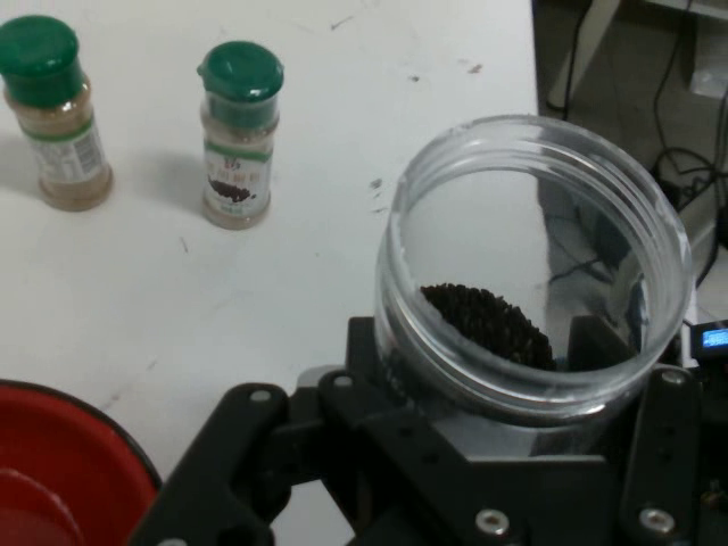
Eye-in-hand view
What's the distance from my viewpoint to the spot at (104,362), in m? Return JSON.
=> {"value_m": 0.340}
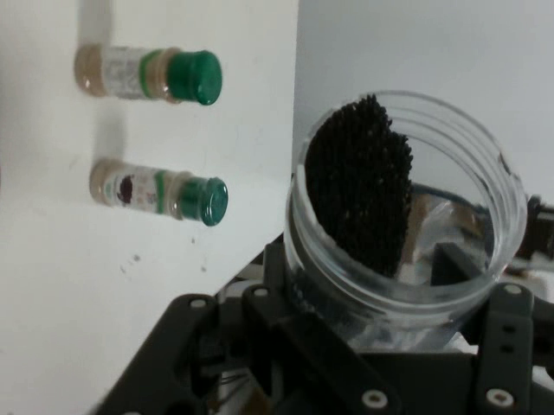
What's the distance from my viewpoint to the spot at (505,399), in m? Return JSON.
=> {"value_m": 0.098}
